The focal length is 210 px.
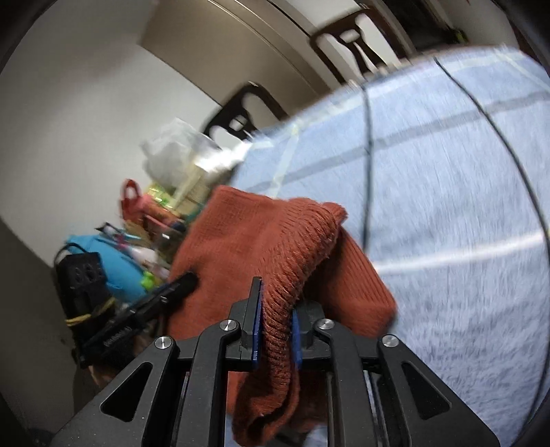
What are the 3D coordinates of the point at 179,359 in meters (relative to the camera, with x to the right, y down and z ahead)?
(-0.036, 0.050, 0.064)

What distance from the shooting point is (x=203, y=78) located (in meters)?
0.982

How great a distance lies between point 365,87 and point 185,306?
0.440 metres

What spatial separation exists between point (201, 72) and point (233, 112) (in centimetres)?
53.2

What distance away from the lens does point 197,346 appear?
0.066m

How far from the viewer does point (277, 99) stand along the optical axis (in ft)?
3.308

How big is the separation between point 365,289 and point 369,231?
0.065 m

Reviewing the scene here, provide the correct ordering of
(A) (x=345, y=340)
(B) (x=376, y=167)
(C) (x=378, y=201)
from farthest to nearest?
(B) (x=376, y=167), (C) (x=378, y=201), (A) (x=345, y=340)

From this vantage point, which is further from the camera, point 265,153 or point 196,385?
point 265,153

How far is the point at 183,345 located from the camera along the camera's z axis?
0.071 m

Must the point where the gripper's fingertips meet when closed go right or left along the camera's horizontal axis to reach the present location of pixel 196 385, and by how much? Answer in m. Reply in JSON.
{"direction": "left", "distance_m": 0.024}

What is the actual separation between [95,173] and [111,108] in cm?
37.4

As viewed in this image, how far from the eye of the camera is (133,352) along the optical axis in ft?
0.527

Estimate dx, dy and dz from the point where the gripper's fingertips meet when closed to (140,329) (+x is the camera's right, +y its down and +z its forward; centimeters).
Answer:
(-10.9, 4.4, 0.4)

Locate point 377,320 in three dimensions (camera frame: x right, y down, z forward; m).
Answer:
(0.068, 0.058, 0.117)

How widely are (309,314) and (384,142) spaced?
222 mm

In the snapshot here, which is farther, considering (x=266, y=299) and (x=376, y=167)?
(x=376, y=167)

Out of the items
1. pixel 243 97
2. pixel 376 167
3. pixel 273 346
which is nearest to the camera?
pixel 273 346

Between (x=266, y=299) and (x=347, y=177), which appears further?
(x=347, y=177)

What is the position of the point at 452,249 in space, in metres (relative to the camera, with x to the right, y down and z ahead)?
(0.125, 0.013, 0.108)

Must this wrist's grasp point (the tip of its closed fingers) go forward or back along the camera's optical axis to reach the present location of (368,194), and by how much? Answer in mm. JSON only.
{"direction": "forward", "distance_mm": 65}

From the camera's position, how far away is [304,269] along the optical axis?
95mm

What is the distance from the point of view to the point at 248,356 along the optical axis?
6.9cm

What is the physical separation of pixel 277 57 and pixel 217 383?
1.159 meters

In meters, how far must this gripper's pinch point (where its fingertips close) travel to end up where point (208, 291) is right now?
0.084

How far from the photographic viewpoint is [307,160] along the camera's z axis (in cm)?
32.0

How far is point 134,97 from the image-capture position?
78.3 cm
